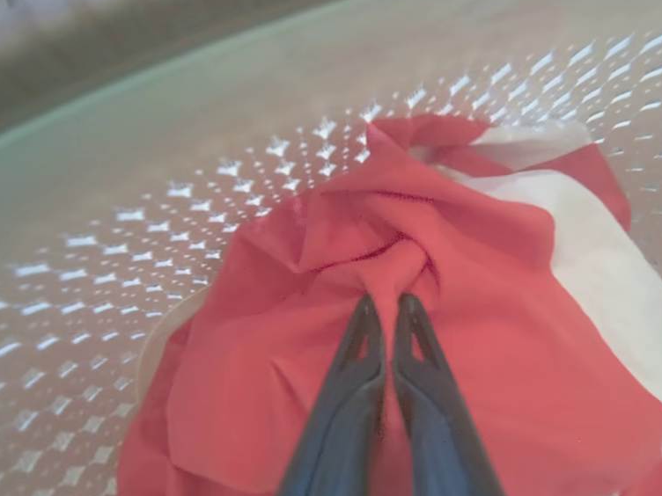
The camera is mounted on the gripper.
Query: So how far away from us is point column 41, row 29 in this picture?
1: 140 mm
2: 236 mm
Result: 2: 236 mm
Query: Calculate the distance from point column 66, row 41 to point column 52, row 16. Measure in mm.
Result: 15 mm
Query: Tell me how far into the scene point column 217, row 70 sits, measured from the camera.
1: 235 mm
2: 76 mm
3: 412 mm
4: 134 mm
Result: 1: 235 mm
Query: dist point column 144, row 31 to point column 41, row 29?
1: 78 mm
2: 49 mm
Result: 2: 49 mm
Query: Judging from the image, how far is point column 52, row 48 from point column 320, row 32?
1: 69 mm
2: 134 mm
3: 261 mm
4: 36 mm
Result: 2: 134 mm
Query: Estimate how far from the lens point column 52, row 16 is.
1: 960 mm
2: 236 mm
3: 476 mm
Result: 2: 236 mm
